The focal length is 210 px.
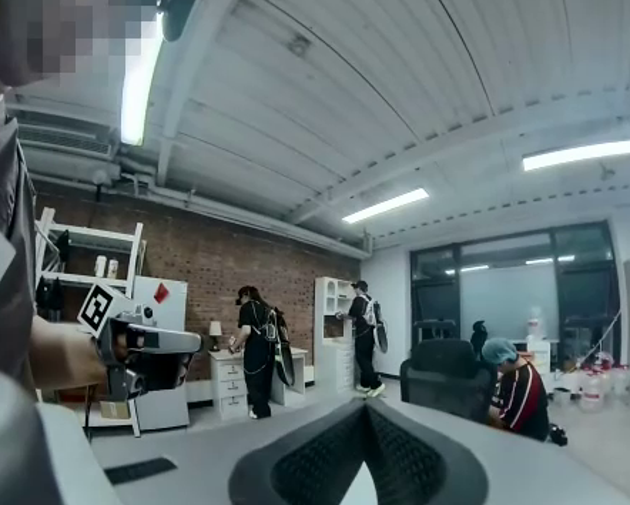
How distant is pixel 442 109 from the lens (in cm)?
150.8

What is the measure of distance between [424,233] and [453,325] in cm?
180.1

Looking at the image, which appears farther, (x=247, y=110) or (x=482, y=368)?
(x=247, y=110)

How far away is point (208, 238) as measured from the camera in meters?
3.00

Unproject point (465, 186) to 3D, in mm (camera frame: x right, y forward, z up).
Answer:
(1906, 2384, 959)

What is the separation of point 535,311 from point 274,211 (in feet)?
13.77

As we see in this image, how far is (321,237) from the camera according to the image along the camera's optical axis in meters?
3.73

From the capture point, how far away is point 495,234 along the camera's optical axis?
2.82 meters

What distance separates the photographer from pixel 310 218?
12.672 ft

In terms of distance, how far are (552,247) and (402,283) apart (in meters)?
2.72

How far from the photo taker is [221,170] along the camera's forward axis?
2.67 metres

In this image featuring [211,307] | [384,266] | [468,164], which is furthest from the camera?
[384,266]

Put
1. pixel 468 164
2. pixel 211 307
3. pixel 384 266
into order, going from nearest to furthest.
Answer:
pixel 468 164, pixel 211 307, pixel 384 266

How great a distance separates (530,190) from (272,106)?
129.09 inches

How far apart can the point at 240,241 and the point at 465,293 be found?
3.80 metres

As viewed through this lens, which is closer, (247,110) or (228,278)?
(247,110)

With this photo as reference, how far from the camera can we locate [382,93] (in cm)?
152.6

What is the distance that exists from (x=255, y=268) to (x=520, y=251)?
4.26 m

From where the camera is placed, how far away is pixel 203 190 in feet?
10.16

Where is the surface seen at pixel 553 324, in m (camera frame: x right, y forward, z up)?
(3.422, 1.796, -0.905)

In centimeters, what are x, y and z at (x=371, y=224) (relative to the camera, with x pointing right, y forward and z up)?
(101.4, 388.4, 53.1)

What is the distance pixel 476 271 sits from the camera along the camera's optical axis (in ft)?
9.93

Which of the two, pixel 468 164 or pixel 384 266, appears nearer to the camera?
pixel 468 164
